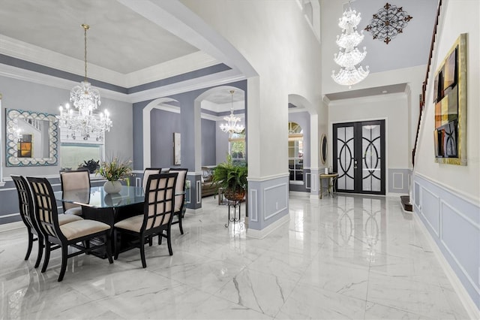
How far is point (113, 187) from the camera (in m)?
3.689
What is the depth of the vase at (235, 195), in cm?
431.2
